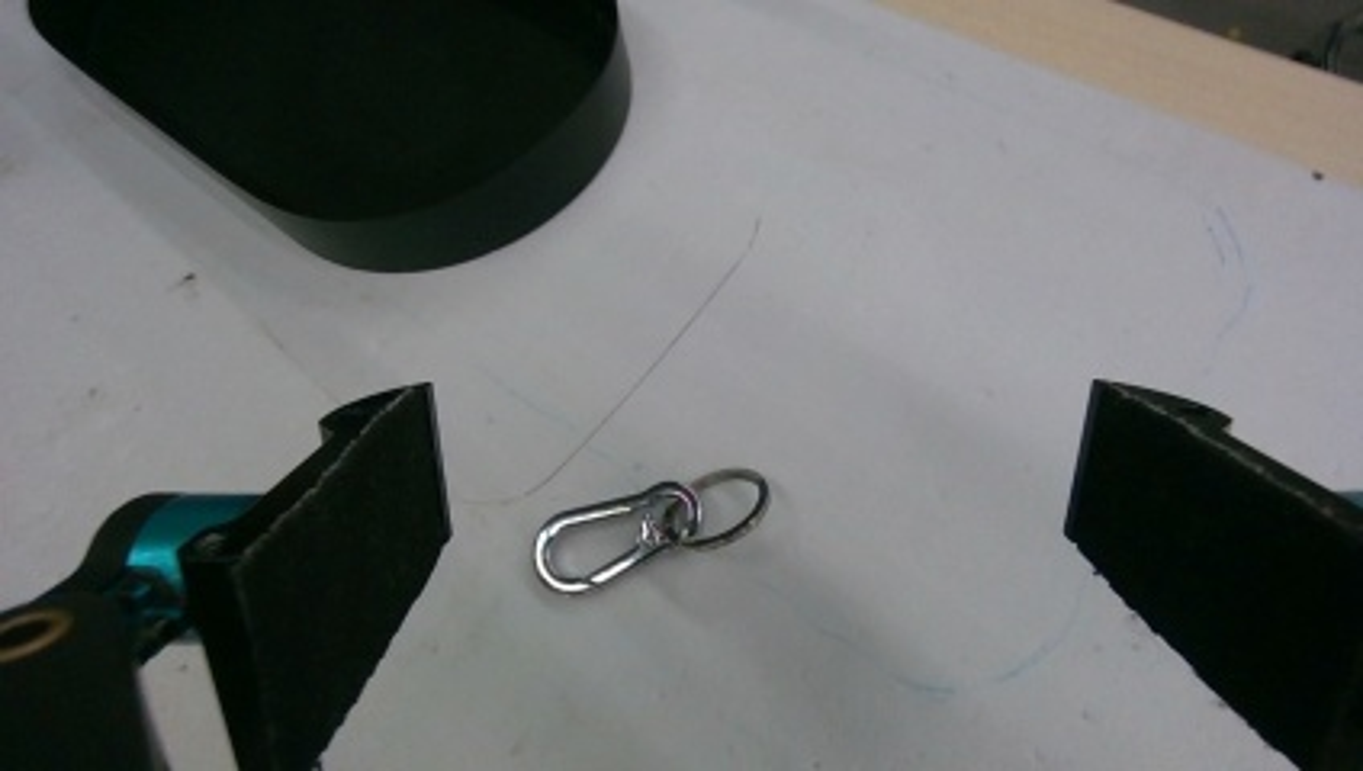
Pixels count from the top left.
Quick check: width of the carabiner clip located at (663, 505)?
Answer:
roughly 19 millimetres
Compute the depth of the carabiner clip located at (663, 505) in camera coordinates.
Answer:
roughly 192 millimetres
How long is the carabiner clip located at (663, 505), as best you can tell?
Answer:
roughly 49 millimetres
